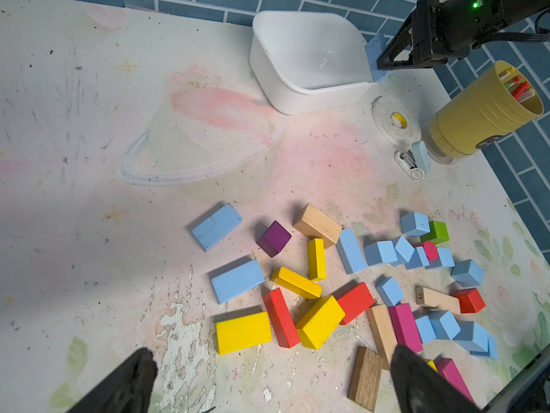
Q: If this photo were mirrored horizontally, on which side of the blue block at [220, 224] would the gripper appear, right or left?
A: left
Q: If a left-to-right scan line sweeps across the photo, does it pass the gripper after or before the blue block at [220, 224]?
A: after
